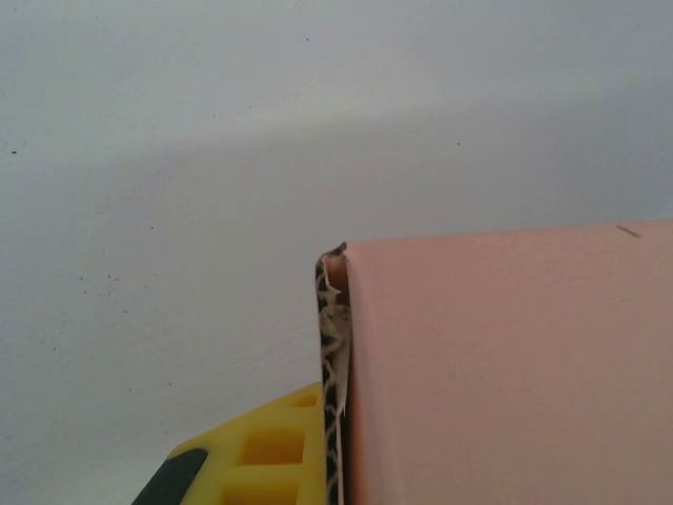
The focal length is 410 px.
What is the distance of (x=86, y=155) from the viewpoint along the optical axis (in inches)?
7.30

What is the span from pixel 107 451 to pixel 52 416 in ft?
0.078

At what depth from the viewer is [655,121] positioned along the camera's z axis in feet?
1.064

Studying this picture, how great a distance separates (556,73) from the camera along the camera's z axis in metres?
0.312

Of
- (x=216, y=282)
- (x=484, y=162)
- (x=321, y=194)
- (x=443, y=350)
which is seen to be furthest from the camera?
(x=484, y=162)

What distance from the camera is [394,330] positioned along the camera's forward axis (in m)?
0.064

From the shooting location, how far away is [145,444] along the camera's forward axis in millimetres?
151

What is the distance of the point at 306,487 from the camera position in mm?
56

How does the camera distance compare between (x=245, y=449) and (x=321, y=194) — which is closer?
(x=245, y=449)

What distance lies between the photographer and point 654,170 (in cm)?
30.1

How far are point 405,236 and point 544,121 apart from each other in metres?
0.154

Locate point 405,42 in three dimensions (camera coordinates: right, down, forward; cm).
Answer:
(4.9, -14.1, 27.5)

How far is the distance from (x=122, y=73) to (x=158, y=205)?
77 mm

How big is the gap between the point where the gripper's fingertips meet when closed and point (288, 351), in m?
0.088

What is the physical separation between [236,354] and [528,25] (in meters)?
0.332

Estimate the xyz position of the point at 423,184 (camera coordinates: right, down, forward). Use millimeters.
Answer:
(51, -39, 234)

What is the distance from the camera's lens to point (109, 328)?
0.162m

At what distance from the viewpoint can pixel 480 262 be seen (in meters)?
0.074

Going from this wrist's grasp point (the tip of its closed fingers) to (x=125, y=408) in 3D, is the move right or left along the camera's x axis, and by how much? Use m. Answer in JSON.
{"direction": "left", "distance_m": 0.080}

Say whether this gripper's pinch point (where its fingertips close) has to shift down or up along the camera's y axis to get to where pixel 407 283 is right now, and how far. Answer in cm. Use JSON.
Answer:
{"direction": "up", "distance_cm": 2.9}

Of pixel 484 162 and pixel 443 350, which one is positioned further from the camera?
pixel 484 162

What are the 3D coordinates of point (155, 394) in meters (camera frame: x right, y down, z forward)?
(-0.069, 0.054, 0.158)

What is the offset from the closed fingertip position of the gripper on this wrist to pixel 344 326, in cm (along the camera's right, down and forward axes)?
(0.0, -2.2, -2.3)

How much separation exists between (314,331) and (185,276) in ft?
0.202

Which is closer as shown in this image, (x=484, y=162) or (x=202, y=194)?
(x=202, y=194)

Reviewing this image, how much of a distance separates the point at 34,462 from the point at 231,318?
0.270 ft

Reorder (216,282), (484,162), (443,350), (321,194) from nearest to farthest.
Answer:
(443,350) → (216,282) → (321,194) → (484,162)
